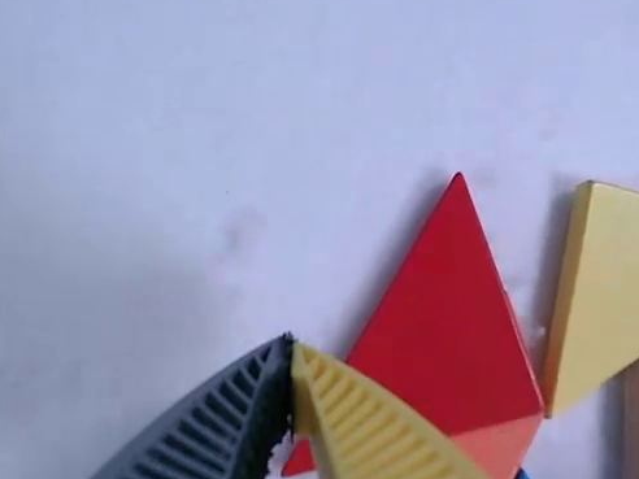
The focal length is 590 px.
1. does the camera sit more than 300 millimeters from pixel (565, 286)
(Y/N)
N
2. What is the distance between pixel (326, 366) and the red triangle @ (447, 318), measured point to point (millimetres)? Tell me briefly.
Going straight from pixel (326, 366) to the red triangle @ (447, 318) covers 46 millimeters.
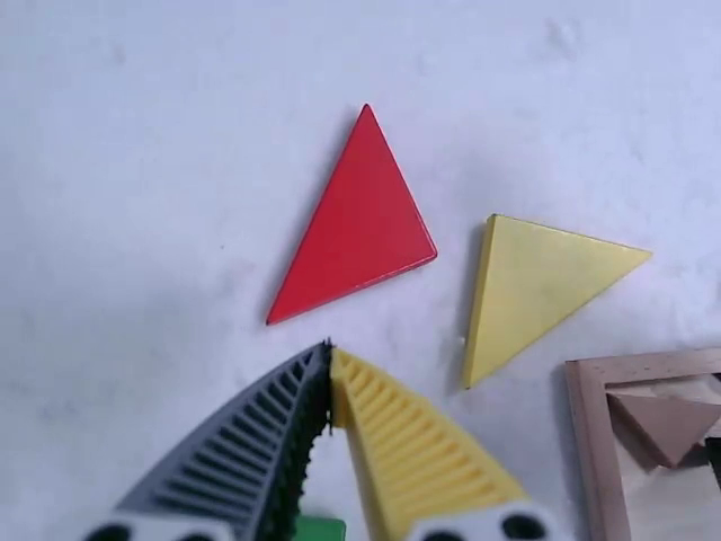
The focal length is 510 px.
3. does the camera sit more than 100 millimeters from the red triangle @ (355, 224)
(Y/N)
Y
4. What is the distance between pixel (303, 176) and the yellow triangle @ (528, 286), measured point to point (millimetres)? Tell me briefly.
Going straight from pixel (303, 176) to the yellow triangle @ (528, 286) covers 94 millimeters.
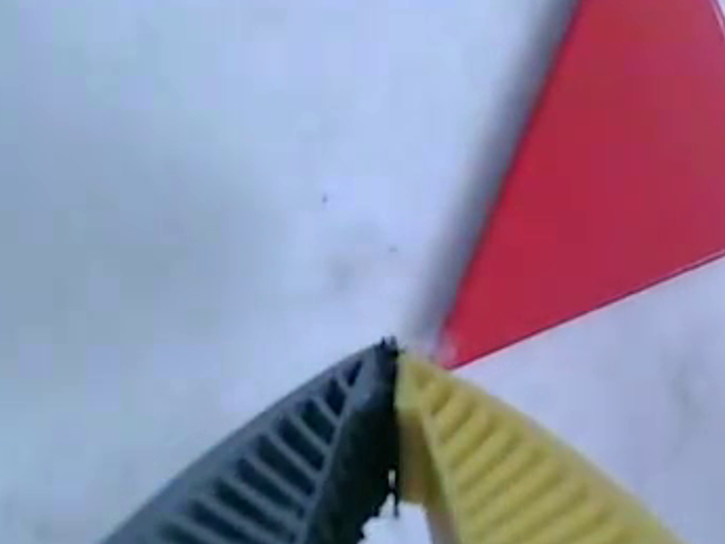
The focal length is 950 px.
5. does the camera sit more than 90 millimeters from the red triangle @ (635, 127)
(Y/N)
Y
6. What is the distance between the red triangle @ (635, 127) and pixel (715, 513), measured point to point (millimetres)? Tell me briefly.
Going straight from the red triangle @ (635, 127) to pixel (715, 513) covers 67 millimeters.
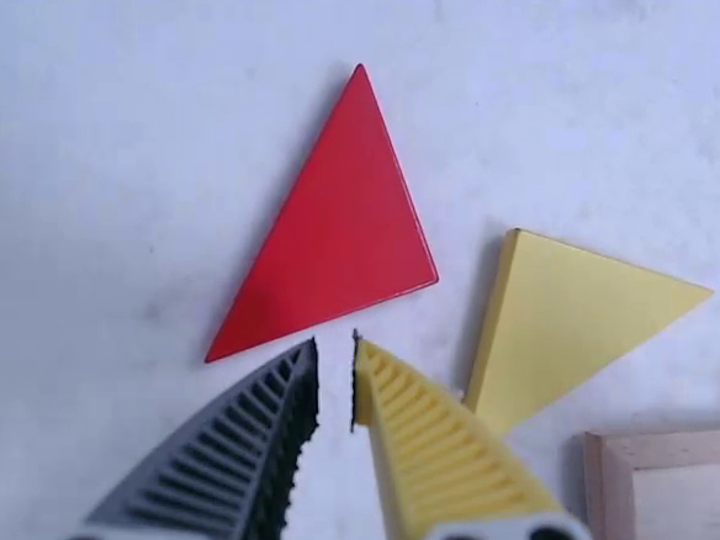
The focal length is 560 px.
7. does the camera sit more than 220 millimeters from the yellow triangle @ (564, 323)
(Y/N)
N
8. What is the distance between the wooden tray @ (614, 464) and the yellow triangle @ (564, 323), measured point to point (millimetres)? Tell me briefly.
Going straight from the wooden tray @ (614, 464) to the yellow triangle @ (564, 323) covers 42 millimeters.
